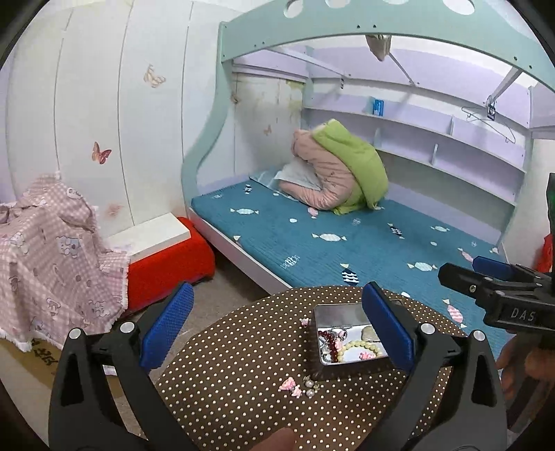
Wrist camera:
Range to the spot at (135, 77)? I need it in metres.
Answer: About 0.757 m from the camera.
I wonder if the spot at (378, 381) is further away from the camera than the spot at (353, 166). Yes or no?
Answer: No
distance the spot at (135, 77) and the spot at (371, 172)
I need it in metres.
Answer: Somewhere around 1.499 m.
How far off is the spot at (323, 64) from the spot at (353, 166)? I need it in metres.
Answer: 0.765 m or so.
